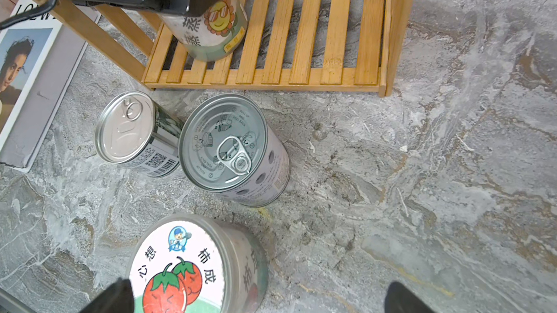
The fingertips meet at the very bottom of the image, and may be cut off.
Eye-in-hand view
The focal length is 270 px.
lateral gap from the gripper to the tomato jar at pixel <180, 283> (centimetres; count right as positive): -5
gripper advance needed to reach the tomato jar at pixel <180, 283> (centimetres): 6
